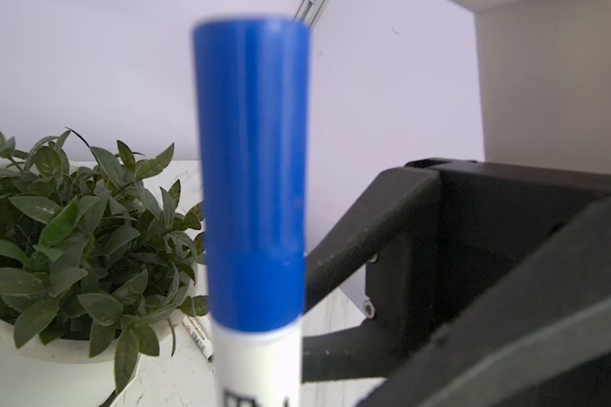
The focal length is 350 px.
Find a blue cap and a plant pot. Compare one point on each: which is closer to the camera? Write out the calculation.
Blue cap: pixel (252, 55), depth ≈ 3.6 cm
Plant pot: pixel (26, 391), depth ≈ 22.1 cm
Comparison: 3.6 < 22.1
Closer to the camera: blue cap
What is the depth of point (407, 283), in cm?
11.1
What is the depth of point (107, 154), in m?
0.20
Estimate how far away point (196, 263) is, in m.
0.26
